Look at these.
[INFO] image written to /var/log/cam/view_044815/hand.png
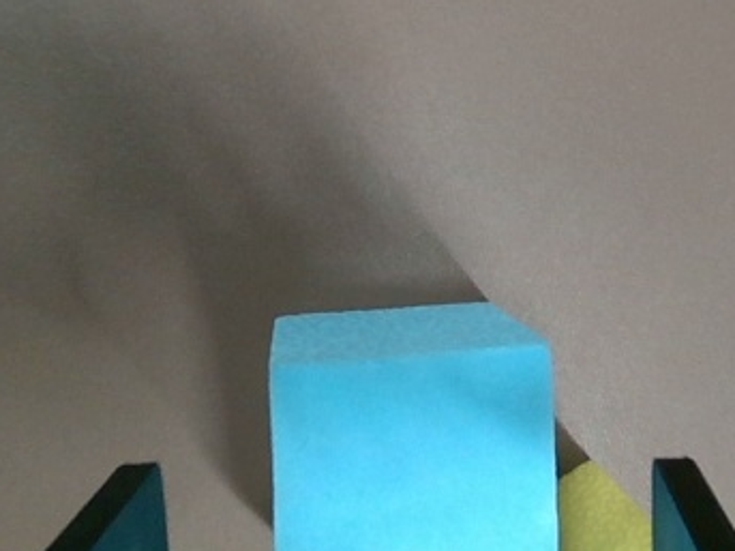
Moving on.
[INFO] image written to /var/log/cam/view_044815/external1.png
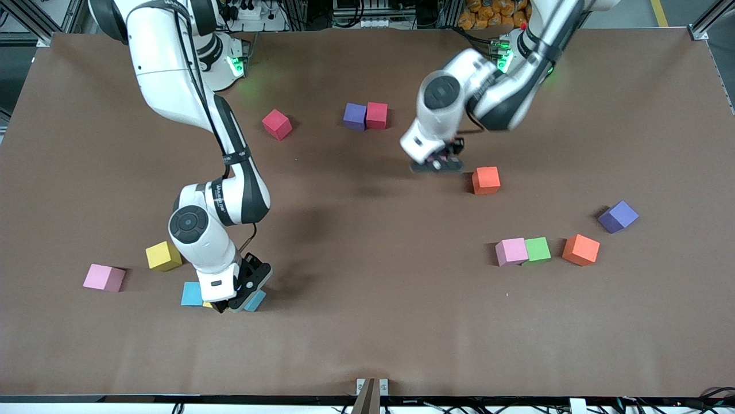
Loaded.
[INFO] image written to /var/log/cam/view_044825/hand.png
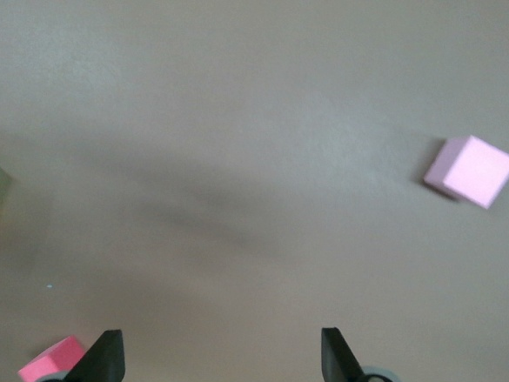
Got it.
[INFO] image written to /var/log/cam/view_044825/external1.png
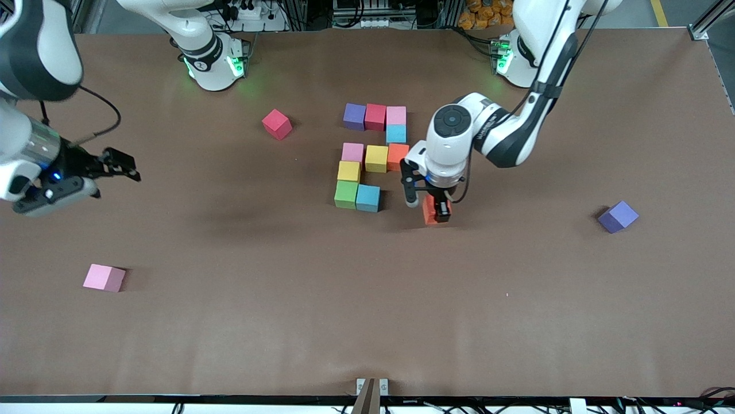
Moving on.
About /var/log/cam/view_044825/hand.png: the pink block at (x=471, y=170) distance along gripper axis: 23.2 cm
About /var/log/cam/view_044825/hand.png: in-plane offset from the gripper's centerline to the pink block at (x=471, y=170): right 27.5 cm, up 8.0 cm
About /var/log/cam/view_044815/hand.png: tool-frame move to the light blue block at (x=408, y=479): left 0.1 cm, down 0.4 cm, forward 0.5 cm
